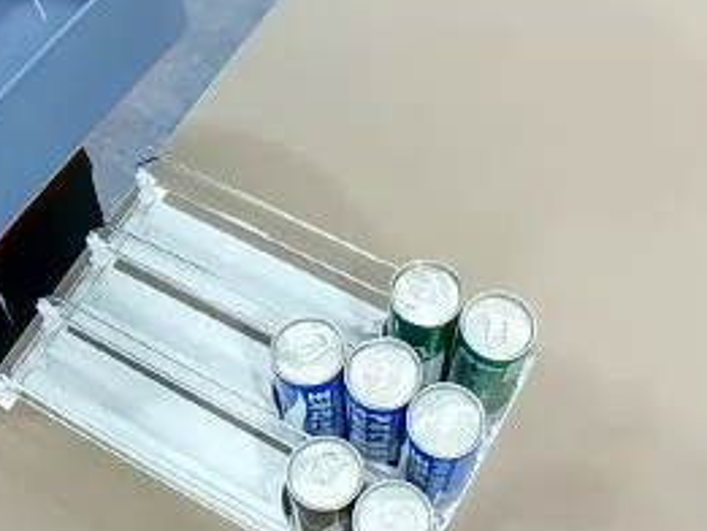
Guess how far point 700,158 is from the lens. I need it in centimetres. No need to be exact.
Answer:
90 centimetres
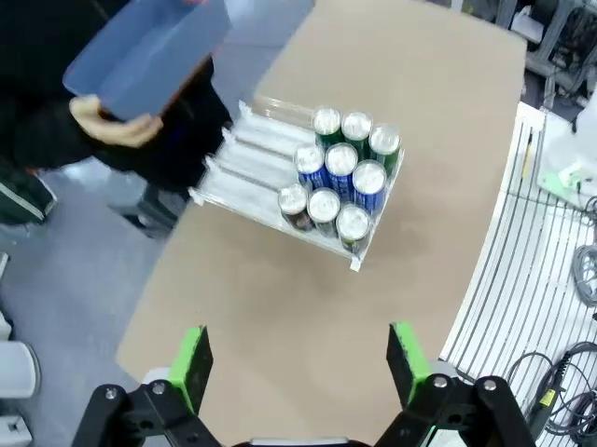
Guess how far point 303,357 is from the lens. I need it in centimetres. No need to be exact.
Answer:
59 centimetres
